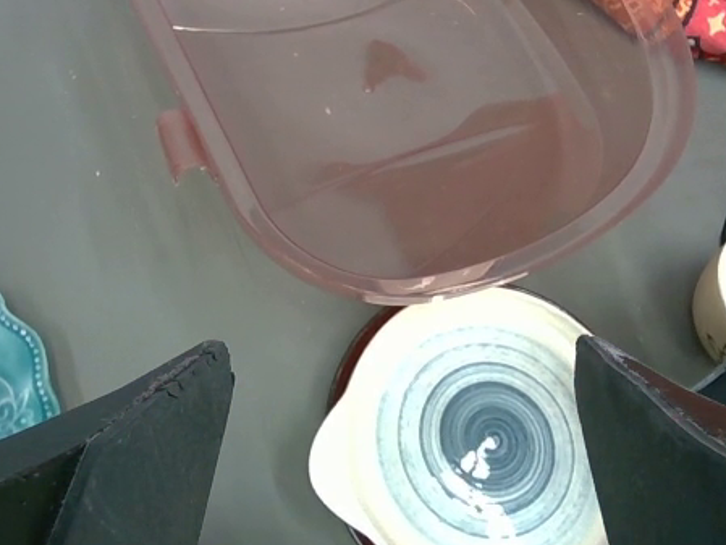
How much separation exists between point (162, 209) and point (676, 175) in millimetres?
407

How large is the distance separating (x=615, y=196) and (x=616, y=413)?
0.908 ft

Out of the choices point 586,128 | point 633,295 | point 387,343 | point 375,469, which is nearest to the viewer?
point 375,469

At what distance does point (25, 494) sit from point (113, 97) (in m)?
0.43

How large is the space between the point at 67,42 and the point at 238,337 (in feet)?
0.85

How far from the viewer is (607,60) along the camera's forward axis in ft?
1.82

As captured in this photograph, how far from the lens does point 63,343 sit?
37.6cm

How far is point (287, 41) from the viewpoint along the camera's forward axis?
501 mm

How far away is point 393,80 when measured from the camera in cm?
50.3

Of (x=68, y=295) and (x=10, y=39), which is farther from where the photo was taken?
(x=10, y=39)

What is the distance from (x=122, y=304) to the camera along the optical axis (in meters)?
0.39

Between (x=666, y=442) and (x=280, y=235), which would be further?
(x=280, y=235)

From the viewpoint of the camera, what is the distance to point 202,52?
1.580 feet

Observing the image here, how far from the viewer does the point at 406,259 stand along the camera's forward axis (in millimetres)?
434

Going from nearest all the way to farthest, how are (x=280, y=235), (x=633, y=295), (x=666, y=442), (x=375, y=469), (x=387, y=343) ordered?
1. (x=666, y=442)
2. (x=280, y=235)
3. (x=375, y=469)
4. (x=387, y=343)
5. (x=633, y=295)

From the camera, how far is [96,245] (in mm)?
404

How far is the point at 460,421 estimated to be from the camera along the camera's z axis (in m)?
0.38

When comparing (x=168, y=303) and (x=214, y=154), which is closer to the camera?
(x=214, y=154)

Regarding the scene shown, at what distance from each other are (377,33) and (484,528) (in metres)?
0.39

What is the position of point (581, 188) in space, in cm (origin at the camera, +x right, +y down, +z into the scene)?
(17.1, -6.6, 48.6)

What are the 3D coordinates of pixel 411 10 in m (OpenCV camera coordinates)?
(0.042, -0.225, 0.539)

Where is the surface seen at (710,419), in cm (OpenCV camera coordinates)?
(5.2, 2.2, 9.1)

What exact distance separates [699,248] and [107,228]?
43.5cm
